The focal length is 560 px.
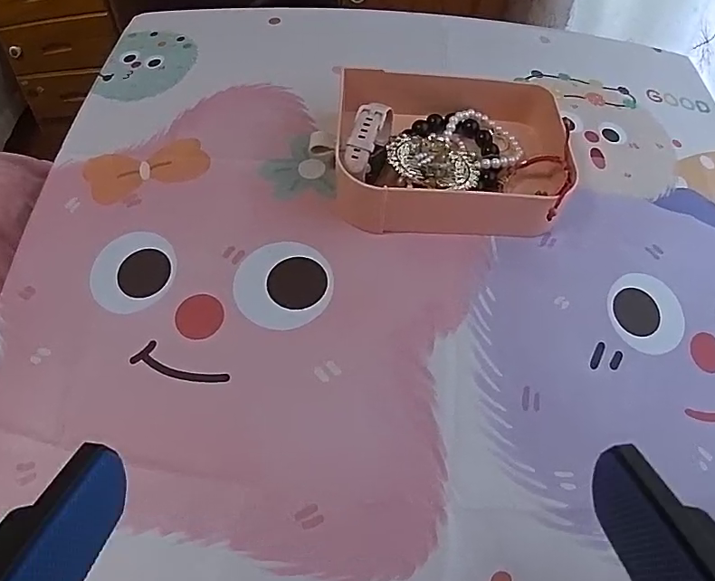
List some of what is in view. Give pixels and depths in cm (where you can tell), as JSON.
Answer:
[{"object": "red cord", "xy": [562, 176]}, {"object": "pearl strand", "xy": [490, 135]}, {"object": "pink tray", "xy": [440, 216], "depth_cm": 38.7}, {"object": "pale watch band", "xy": [367, 135]}]

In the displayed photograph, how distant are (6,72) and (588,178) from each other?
4.761 ft

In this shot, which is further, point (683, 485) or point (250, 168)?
point (250, 168)

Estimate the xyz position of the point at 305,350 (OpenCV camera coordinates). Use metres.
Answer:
(-0.033, 0.039, 0.356)

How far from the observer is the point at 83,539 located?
90mm

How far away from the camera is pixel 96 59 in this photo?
112.3 centimetres

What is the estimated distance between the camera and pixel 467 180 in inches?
15.90

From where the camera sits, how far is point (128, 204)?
413 millimetres

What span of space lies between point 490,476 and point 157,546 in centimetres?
20.4

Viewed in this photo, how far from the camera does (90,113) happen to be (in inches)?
18.42

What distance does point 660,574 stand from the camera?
0.078 meters

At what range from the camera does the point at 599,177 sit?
0.440 m

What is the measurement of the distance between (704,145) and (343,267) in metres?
0.393

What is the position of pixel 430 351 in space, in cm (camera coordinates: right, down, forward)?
(4.7, 4.0, 35.8)

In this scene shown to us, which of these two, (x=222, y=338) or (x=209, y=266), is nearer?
(x=222, y=338)

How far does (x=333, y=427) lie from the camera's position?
1.085 feet

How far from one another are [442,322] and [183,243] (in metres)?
0.195

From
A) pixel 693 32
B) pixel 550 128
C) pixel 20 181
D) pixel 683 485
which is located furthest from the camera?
pixel 20 181
